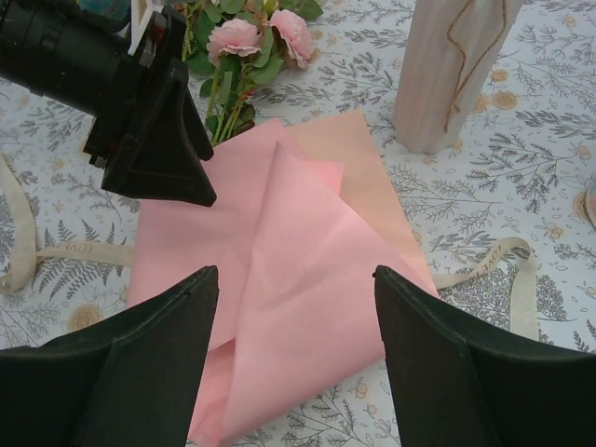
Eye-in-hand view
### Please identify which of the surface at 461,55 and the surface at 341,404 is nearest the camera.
surface at 461,55

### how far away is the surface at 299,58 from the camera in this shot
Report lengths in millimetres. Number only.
481

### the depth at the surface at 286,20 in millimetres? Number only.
453

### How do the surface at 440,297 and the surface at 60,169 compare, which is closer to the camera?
surface at 440,297

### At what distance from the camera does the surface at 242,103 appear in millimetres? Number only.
466

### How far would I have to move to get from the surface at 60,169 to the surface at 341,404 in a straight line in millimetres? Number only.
457

